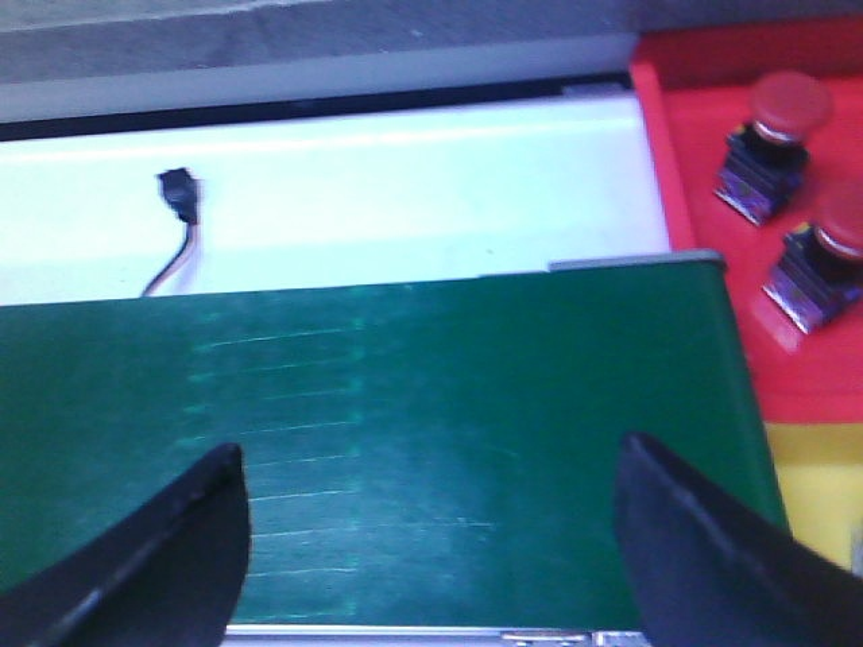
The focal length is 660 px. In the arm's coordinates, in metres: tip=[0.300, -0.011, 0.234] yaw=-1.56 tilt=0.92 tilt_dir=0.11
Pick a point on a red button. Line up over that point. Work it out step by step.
Red button: pixel (792, 104)
Spot straight below the gripper: (501, 608)
Offset right in the image ≈ 0.158 m
Offset up in the image ≈ 0.218 m
Image right, in the arm's axes = (cos(yaw), sin(yaw)) = (cos(-1.56), sin(-1.56)) = (0.011, -1.000)
Image up, in the arm's axes = (-sin(yaw), cos(yaw)) = (1.000, 0.011)
Move = offset right × image right + offset up × image up = 0.158 × (0.011, -1.000) + 0.218 × (1.000, 0.011) = (0.220, -0.156) m
Target = tip + move = (0.300, -0.011) + (0.220, -0.156) = (0.520, -0.167) m
Distance to move = √(0.220² + (-0.156)²) = 0.270 m
Already lined up (within 0.02 m)? 0.270 ≥ 0.02, so no
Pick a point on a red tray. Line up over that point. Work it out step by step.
Red tray: pixel (693, 77)
Spot straight below the gripper: (501, 608)
Offset right in the image ≈ 0.140 m
Offset up in the image ≈ 0.308 m
Image right, in the arm's axes = (cos(yaw), sin(yaw)) = (cos(-1.56), sin(-1.56)) = (0.011, -1.000)
Image up, in the arm's axes = (-sin(yaw), cos(yaw)) = (1.000, 0.011)
Move = offset right × image right + offset up × image up = 0.140 × (0.011, -1.000) + 0.308 × (1.000, 0.011) = (0.310, -0.137) m
Target = tip + move = (0.300, -0.011) + (0.310, -0.137) = (0.610, -0.148) m
Distance to move = √(0.310² + (-0.137)²) = 0.339 m
Already lined up (within 0.02 m)? 0.339 ≥ 0.02, so no
